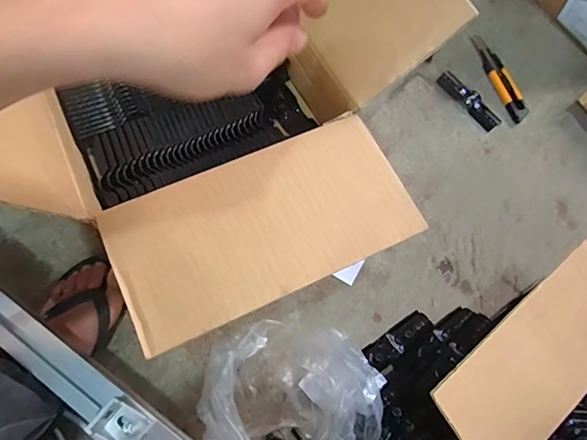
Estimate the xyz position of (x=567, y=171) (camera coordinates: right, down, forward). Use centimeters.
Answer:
(45.6, -8.1, 74.8)

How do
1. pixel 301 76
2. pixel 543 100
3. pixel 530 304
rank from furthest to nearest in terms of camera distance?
pixel 543 100 → pixel 301 76 → pixel 530 304

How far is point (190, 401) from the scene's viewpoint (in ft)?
1.92

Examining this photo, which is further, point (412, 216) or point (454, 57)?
point (454, 57)

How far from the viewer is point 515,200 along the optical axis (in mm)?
724

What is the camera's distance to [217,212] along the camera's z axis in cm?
38.9

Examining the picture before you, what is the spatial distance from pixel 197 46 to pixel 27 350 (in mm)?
419

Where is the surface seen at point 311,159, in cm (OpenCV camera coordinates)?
(1.7, -5.5, 41.2)

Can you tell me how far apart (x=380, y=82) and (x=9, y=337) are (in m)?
0.47

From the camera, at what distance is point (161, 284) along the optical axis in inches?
14.41

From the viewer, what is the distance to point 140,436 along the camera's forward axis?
433mm

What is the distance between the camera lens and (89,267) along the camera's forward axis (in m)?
0.63

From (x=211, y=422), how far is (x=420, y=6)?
0.51m

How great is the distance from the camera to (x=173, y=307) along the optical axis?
362mm

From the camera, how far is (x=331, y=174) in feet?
1.34

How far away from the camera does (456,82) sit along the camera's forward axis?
79.5cm

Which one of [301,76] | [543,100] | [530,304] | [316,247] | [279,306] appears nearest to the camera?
[316,247]

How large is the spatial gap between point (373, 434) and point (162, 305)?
0.29 m

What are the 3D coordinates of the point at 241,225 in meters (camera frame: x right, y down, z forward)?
(-0.045, 0.005, 0.386)

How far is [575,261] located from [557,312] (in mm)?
58

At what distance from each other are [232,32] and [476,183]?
0.62 meters

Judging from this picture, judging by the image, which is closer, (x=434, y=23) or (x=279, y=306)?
(x=434, y=23)

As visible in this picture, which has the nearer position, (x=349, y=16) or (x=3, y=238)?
(x=349, y=16)
